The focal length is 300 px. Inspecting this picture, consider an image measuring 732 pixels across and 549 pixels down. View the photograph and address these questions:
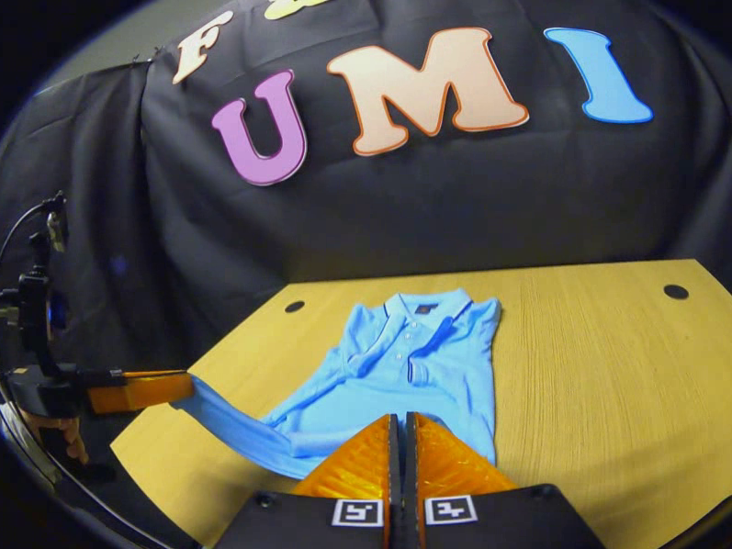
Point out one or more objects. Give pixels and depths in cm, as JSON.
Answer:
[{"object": "black cloth wall", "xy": [410, 211], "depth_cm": 61.0}]

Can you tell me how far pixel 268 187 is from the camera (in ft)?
2.24

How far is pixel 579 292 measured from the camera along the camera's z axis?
0.43 meters

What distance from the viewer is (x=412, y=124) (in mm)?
510

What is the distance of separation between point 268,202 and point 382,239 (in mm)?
312

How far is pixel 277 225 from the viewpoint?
73.3 cm

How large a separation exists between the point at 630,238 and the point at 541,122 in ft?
1.10

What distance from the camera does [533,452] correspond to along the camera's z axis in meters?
0.20

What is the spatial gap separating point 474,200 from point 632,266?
0.38m

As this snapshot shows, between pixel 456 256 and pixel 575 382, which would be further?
pixel 456 256

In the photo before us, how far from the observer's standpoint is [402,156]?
0.55 meters

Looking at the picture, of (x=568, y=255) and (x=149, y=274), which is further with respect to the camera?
(x=149, y=274)

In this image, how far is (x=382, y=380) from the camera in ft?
1.23

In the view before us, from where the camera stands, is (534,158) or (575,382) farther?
(534,158)

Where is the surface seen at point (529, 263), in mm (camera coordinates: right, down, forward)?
(348, -33, 560)

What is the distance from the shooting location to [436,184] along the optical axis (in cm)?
55.9

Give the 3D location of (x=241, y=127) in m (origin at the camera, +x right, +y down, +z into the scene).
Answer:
(-0.323, -0.418, 0.602)
